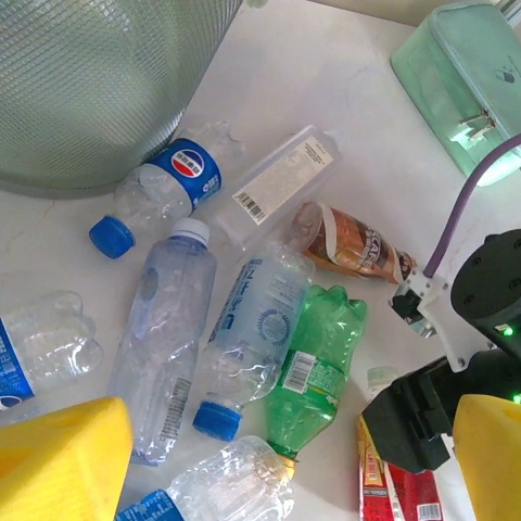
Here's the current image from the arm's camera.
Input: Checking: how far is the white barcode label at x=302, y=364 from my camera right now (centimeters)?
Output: 34
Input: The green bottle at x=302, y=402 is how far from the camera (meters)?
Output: 0.33
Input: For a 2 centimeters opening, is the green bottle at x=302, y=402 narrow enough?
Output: no
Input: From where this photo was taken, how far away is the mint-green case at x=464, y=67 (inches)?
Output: 22
